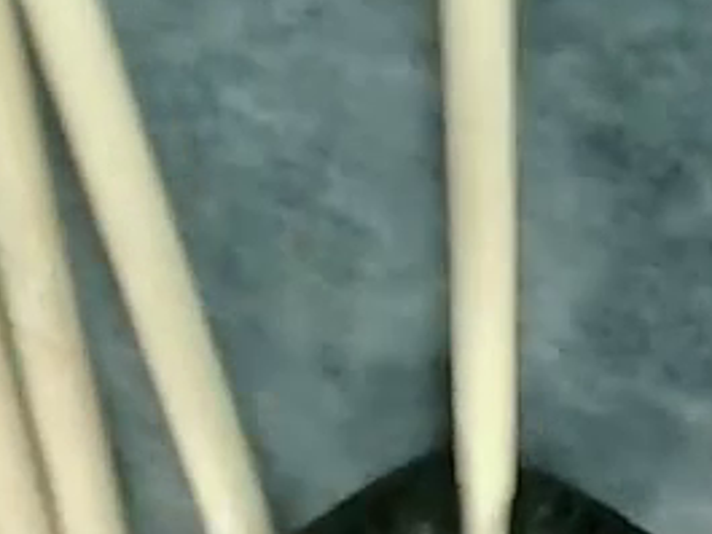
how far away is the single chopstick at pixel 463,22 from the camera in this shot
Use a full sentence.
The single chopstick at pixel 463,22 lies at roughly 96mm from the camera.
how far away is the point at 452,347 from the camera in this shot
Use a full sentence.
The point at 452,347 lies at roughly 110mm from the camera.
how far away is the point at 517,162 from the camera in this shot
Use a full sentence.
The point at 517,162 lies at roughly 102mm from the camera.
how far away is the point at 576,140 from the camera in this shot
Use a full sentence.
The point at 576,140 lies at roughly 100mm from the camera.
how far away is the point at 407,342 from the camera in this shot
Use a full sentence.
The point at 407,342 lies at roughly 110mm from the camera.
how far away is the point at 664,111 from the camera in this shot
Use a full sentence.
The point at 664,111 lies at roughly 97mm from the camera.
